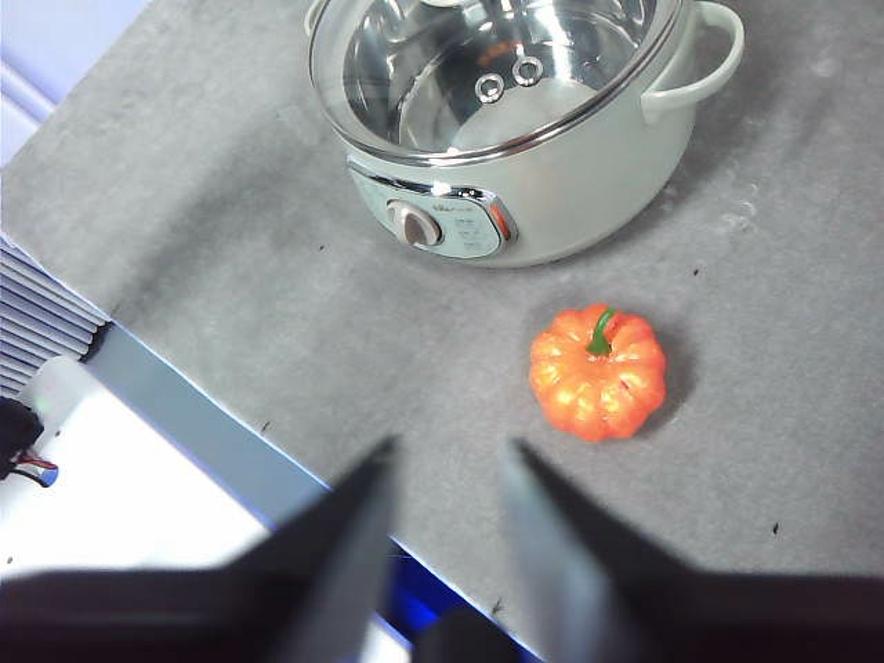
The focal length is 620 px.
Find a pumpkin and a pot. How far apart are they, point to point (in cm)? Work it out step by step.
Pumpkin: pixel (597, 370), depth ~ 35.3 cm
Pot: pixel (580, 171), depth ~ 35.8 cm
Offset across the image ~ 11.4 cm
Depth offset = 35.8 - 35.3 = 0.5 cm
Straight-line distance = sqrt(offset across the image**2 + depth offset**2) = sqrt(11.4**2 + 0.5**2) = 11.4 cm
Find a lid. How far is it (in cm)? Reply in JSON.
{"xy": [484, 71], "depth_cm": 51.5}
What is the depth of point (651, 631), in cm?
6.0
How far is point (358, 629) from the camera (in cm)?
9.2
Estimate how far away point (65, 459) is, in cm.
51.2
